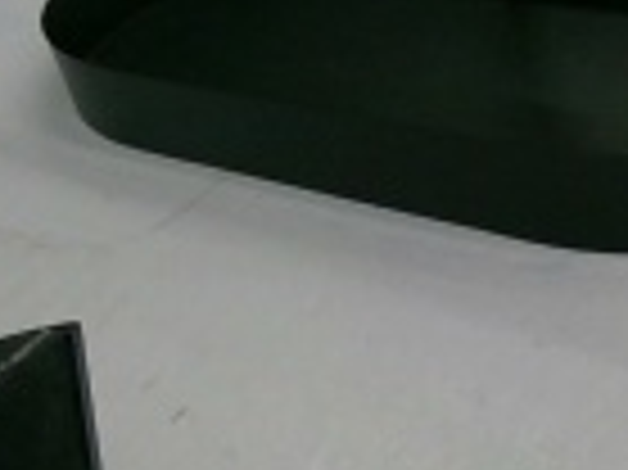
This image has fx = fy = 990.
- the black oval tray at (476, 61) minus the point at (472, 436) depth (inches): 5
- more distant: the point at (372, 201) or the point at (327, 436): point at (372, 201)
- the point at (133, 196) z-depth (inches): 12
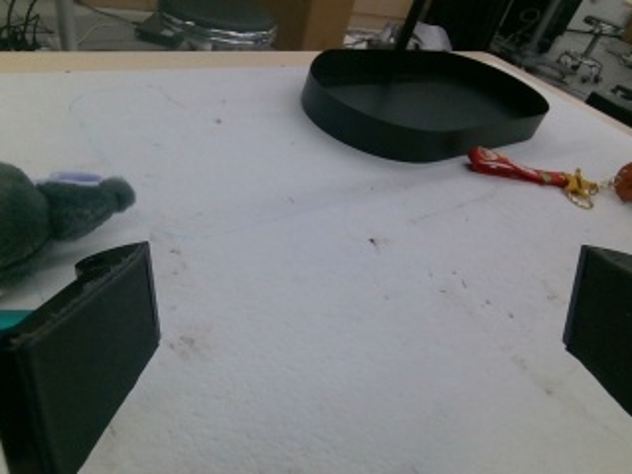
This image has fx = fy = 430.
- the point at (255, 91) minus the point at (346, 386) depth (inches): 8
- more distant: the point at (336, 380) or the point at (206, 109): point at (206, 109)
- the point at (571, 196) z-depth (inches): 15
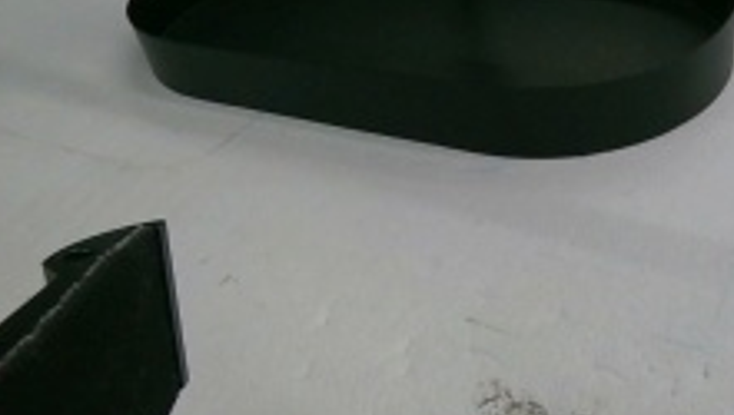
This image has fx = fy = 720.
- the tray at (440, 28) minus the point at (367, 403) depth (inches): 6
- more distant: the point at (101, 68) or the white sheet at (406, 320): point at (101, 68)
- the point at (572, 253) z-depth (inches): 9
